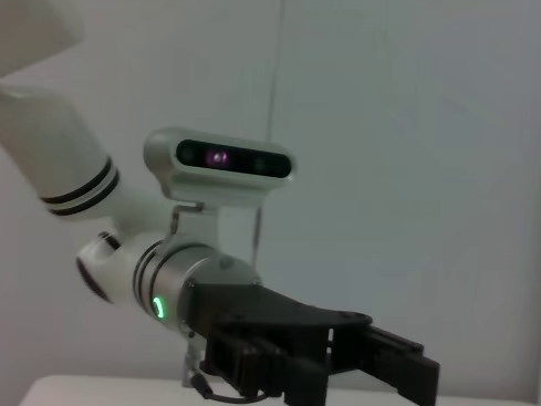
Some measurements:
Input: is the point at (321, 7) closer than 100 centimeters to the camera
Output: Yes.
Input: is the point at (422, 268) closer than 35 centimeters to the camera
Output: No.
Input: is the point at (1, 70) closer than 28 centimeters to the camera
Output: No.
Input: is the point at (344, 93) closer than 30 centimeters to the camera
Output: No.
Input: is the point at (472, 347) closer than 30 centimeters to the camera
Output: No.
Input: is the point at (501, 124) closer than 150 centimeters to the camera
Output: Yes.
